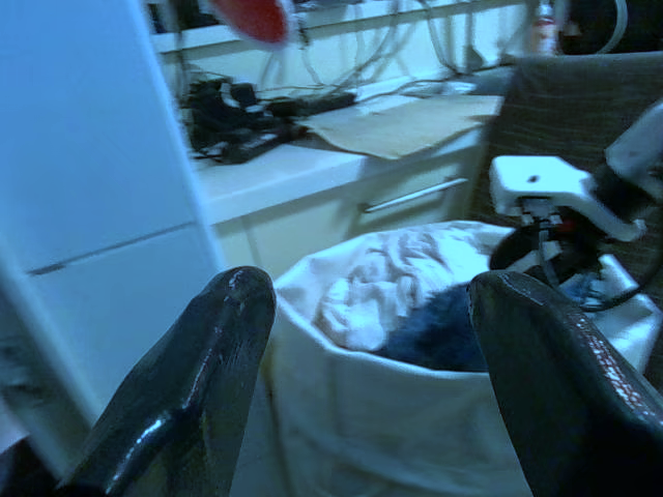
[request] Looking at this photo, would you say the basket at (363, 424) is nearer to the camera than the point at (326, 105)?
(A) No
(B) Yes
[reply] B
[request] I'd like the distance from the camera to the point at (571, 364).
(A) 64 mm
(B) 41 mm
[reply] A
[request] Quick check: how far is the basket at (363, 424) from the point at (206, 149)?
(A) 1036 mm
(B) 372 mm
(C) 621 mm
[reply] C
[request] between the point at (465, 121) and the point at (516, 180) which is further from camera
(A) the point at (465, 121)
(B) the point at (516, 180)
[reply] A
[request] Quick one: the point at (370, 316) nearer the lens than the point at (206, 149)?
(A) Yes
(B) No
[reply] A
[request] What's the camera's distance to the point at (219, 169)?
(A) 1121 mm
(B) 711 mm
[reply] B
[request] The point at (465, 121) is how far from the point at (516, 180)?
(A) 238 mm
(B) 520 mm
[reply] B
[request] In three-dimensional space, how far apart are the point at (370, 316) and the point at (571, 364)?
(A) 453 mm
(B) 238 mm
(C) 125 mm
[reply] A
